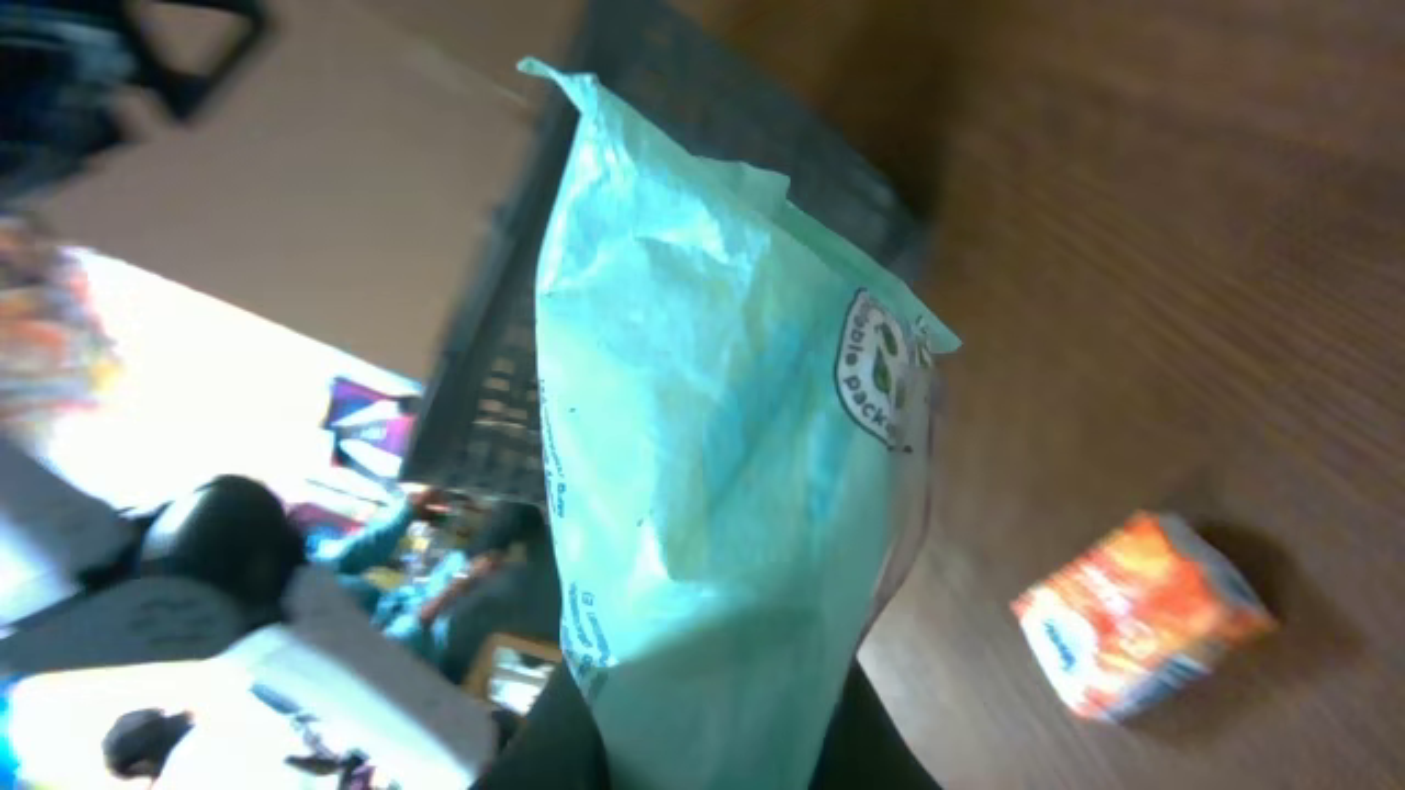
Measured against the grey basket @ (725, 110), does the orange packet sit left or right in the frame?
Right.

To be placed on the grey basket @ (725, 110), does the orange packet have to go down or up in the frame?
Up.

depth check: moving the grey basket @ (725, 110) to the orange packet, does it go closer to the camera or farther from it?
Closer.

